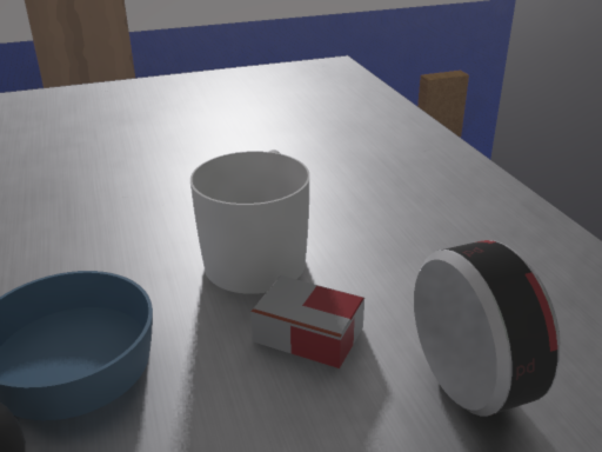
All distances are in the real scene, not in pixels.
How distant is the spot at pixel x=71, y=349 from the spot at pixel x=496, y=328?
9.4 in
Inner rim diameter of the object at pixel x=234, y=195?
3.0 in
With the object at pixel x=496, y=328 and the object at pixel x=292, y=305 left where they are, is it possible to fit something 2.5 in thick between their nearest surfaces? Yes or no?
No
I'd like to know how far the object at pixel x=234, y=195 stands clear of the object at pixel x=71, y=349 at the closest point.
2.1 in
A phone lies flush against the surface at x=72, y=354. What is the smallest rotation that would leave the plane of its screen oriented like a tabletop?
0 deg
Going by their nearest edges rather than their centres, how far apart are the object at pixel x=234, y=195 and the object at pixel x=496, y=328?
3.6 in
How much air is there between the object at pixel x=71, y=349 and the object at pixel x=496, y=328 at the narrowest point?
5.8 in
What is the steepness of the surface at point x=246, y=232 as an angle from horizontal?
88 deg
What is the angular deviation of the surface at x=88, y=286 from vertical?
9 deg
